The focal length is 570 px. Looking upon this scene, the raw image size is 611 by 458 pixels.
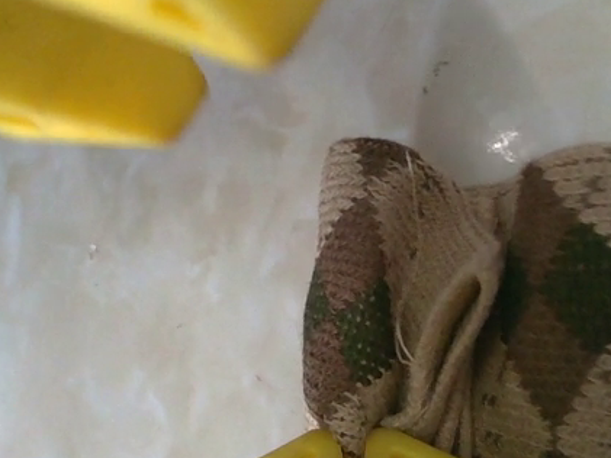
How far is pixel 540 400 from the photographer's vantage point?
0.075 metres

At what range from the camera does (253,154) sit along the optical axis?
0.144m

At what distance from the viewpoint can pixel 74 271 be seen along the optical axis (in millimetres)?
166

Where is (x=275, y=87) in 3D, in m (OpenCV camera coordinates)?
(-0.007, -0.036, 0.146)

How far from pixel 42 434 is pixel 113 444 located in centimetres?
2.7

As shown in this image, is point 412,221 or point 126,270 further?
point 126,270

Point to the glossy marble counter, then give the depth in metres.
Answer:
[141,329], 0.148 metres

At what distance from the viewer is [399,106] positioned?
4.95 inches

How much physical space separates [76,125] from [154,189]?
0.065 m

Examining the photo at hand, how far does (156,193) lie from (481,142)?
0.288ft

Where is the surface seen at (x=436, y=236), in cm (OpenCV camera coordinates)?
(2.1, 0.1, 9.0)

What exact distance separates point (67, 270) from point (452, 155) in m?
0.114

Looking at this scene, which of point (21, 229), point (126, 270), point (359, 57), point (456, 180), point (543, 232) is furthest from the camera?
point (21, 229)

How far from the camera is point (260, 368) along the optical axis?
12.7cm

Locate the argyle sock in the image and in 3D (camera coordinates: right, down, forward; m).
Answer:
(605, 315), at (0.038, 0.011, 0.070)

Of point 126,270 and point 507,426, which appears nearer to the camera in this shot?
point 507,426

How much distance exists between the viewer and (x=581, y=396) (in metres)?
0.071

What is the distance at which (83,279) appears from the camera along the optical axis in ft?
0.538

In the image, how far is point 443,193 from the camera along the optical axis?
0.308 feet
